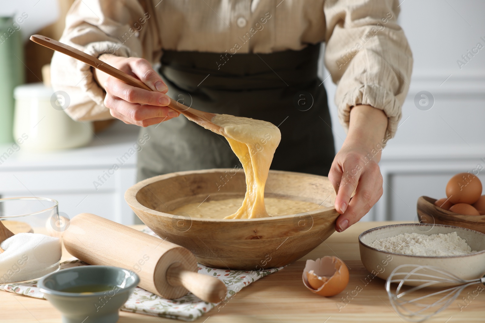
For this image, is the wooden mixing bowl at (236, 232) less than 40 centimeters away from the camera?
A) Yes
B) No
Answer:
B)
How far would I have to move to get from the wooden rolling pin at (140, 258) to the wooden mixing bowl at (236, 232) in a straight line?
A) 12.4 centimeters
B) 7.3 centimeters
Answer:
A)
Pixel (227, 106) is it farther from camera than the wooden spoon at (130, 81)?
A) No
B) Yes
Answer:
B)
